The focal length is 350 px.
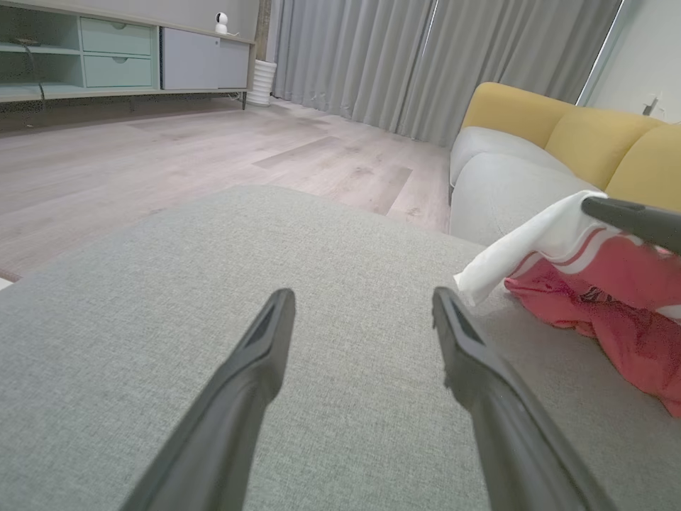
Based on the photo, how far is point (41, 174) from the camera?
1.219 metres

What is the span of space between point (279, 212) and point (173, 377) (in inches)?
10.49

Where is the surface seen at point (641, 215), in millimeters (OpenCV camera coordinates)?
(161, -22, 173)

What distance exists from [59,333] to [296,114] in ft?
10.781

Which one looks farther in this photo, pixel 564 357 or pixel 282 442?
pixel 564 357

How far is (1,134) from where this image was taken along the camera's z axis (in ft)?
4.699

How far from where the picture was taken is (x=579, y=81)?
3010 millimetres

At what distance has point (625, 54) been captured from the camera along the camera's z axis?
7.867 feet

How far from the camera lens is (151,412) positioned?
195 mm

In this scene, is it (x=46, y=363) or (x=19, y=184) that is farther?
(x=19, y=184)

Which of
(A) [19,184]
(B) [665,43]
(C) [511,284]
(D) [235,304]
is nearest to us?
(D) [235,304]

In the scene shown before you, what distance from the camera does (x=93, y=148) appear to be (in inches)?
59.32

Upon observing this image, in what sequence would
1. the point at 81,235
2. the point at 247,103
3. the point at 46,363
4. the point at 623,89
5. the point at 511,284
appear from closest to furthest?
the point at 46,363 < the point at 511,284 < the point at 81,235 < the point at 623,89 < the point at 247,103

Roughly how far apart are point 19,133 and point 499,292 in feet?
6.407

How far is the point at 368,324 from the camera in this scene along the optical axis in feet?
0.901

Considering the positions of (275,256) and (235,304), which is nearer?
(235,304)

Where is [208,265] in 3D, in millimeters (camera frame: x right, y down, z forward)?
(-116, 10, 313)

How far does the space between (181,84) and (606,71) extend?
3151 millimetres

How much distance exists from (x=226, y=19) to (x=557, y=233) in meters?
3.004

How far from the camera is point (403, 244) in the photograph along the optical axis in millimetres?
416

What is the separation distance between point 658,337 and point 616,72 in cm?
315.5

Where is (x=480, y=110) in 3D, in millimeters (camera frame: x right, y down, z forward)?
(1077, -1112, 2626)

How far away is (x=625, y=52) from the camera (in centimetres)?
241.6
